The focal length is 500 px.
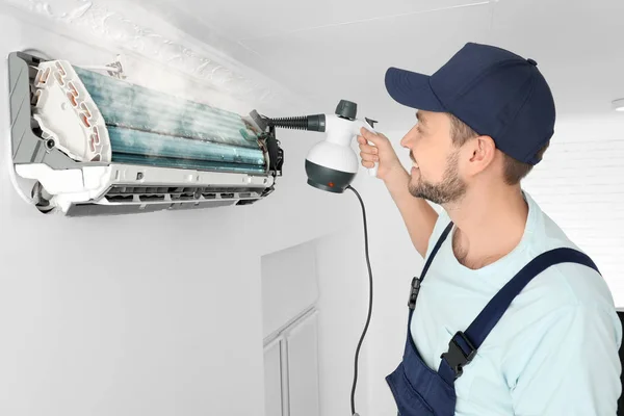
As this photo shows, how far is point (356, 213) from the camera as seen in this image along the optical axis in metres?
3.44

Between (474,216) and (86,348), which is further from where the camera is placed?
(474,216)

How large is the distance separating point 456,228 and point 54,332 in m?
1.05

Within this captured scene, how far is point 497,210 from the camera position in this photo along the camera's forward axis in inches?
47.7

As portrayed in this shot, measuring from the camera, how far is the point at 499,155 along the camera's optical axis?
117cm

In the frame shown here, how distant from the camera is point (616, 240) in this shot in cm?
384

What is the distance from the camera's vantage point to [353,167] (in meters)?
1.38

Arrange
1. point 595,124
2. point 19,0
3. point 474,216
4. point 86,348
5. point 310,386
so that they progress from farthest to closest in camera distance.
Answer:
point 595,124 → point 310,386 → point 474,216 → point 86,348 → point 19,0

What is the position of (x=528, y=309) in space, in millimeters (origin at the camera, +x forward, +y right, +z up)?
(1074, 463, -216)

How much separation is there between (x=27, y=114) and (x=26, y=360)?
433 mm

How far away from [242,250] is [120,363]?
64cm

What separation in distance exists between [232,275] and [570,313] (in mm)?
1000

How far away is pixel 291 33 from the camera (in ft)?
4.23

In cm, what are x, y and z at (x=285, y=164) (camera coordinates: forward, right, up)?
(204, -11, 18)

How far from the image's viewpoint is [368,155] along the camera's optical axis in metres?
1.50

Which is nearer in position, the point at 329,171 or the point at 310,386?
the point at 329,171

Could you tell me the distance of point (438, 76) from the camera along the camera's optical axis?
3.79 feet

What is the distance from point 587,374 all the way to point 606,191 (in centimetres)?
337

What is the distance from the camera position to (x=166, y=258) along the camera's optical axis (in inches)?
51.6

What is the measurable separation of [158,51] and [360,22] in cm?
48

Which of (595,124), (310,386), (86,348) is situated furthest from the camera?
(595,124)

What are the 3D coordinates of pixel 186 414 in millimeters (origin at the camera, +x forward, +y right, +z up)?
(1397, -348, -573)

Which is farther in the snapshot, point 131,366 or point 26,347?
point 131,366
